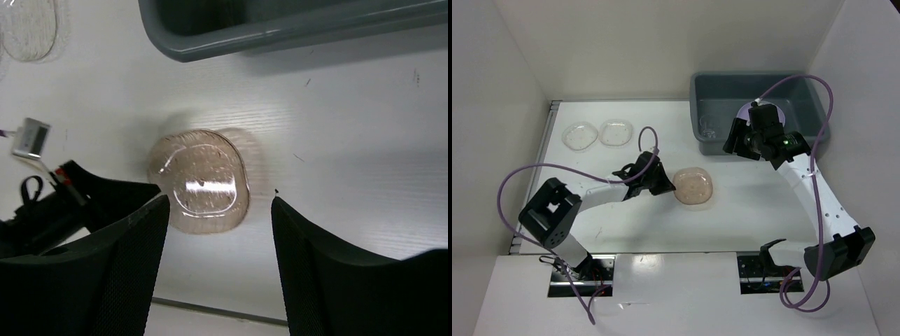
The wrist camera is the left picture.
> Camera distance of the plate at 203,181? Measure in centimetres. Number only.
36.4
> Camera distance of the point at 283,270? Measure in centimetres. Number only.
11.4
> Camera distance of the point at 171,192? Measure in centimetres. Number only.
38.9
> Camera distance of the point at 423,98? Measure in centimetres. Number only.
30.8
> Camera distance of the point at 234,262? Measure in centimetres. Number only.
42.2
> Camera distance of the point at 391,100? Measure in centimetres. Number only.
31.9
